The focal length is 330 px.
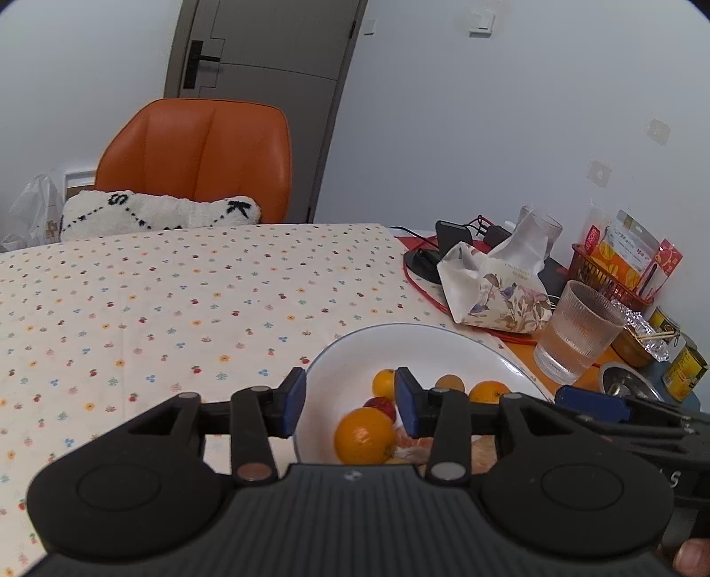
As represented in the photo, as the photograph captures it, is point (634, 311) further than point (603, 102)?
No

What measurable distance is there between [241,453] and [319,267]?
1.095ft

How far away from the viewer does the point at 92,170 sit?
43.29 inches

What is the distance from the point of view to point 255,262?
0.378 metres

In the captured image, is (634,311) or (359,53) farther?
(359,53)

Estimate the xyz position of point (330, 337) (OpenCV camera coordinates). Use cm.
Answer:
(-2.0, 3.7, 29.8)

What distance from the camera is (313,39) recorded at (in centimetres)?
125.2

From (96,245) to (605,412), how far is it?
537 mm

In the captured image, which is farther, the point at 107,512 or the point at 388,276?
the point at 388,276

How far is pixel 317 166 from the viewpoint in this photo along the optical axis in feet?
5.640

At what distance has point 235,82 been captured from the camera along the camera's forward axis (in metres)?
1.233

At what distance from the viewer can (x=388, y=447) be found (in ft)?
0.597

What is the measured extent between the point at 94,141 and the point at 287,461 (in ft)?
5.383

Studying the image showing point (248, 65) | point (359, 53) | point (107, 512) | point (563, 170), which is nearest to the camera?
point (107, 512)

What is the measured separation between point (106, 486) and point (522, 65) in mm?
1096

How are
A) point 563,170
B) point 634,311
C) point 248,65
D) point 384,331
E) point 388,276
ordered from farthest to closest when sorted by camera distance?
point 248,65, point 563,170, point 634,311, point 388,276, point 384,331

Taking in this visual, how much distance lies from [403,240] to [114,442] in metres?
0.516

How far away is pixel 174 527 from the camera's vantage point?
0.130ft

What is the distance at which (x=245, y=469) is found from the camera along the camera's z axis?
6.1cm

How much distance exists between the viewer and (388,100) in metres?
1.208

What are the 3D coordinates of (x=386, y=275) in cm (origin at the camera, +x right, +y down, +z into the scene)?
(4.4, -2.7, 42.5)

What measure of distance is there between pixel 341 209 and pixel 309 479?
1.630m

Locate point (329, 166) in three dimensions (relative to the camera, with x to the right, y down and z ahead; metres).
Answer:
(-0.119, -0.697, 1.676)
